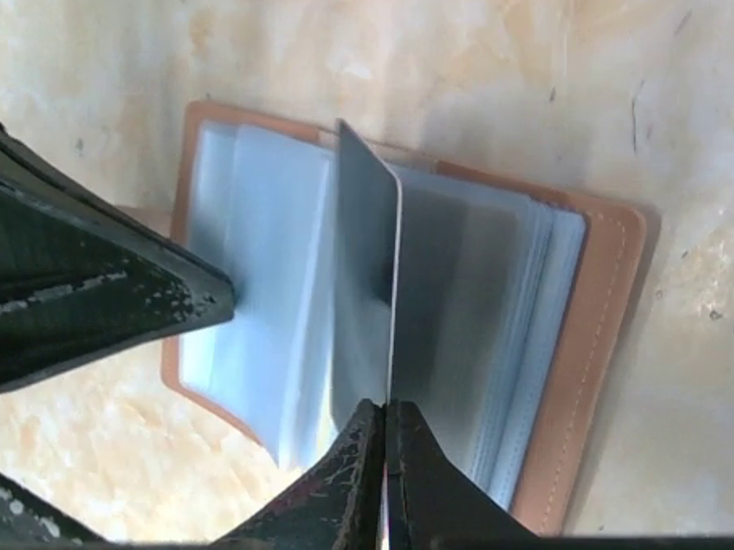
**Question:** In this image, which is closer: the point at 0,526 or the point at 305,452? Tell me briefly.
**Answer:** The point at 305,452 sits closer.

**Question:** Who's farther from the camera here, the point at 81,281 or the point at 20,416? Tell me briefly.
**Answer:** The point at 20,416 is further.

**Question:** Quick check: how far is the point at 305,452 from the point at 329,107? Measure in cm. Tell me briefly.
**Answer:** roughly 10.5 cm

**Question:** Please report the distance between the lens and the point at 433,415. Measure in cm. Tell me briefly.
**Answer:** It's roughly 18.8 cm from the lens.

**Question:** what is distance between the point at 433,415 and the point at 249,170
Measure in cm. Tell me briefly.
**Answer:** About 9.5 cm.

